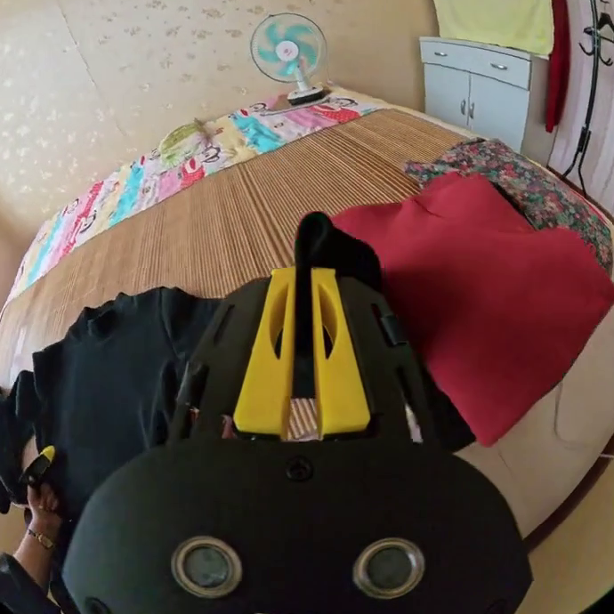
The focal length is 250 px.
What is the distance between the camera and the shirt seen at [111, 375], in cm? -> 43.7 centimeters.
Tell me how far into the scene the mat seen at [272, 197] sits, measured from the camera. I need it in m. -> 0.667 meters.
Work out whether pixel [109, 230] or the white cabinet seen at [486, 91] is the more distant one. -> The white cabinet seen at [486, 91].
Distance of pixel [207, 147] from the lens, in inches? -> 41.2 inches.
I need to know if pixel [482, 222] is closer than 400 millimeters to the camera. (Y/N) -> Y.
